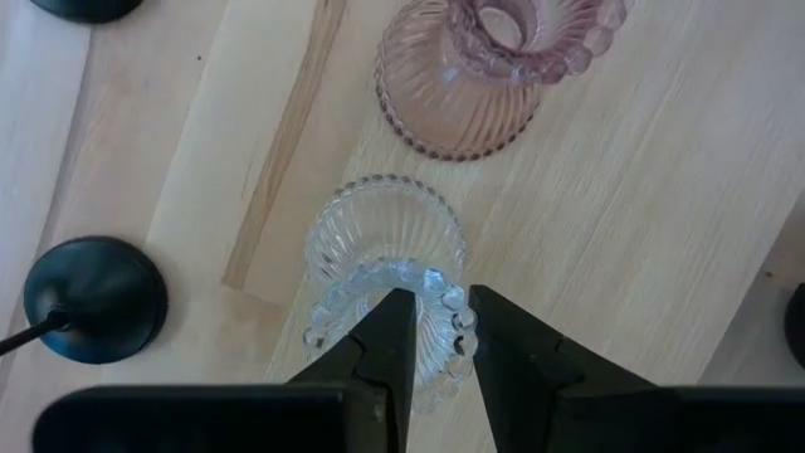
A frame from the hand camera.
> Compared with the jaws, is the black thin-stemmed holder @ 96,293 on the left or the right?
Left
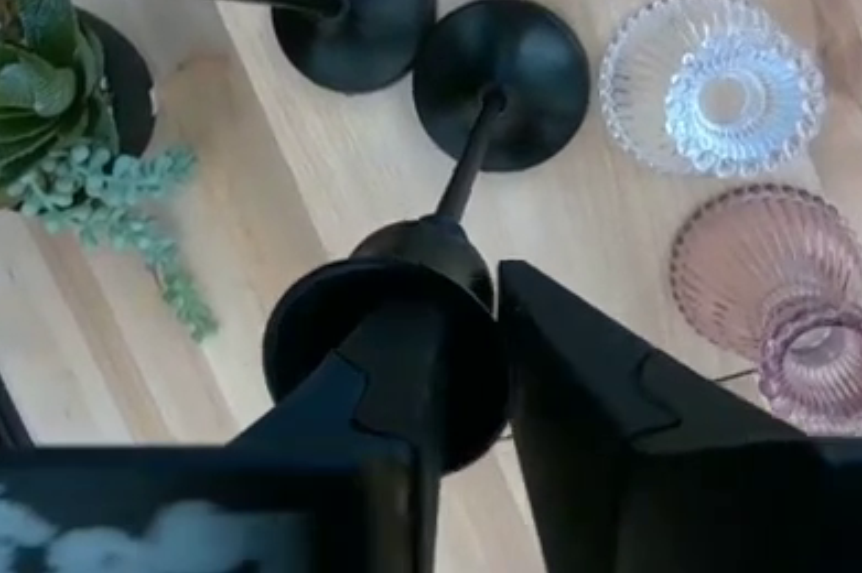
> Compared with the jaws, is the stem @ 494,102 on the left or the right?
Right
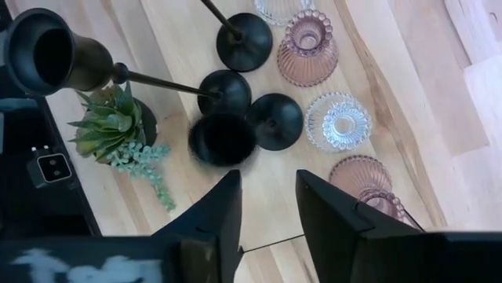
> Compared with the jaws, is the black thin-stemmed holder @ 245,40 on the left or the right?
Left
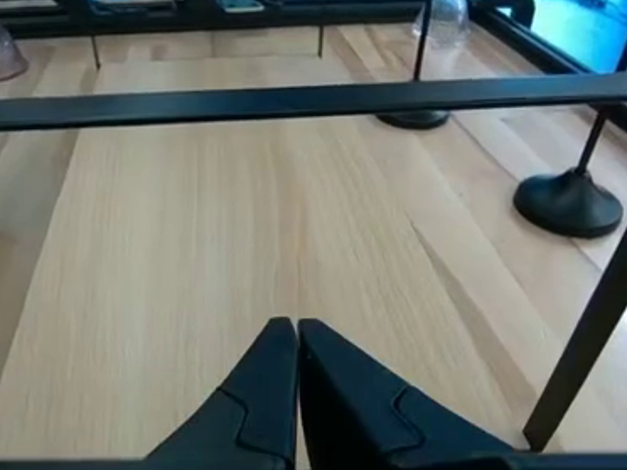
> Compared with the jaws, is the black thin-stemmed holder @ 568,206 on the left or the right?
Right
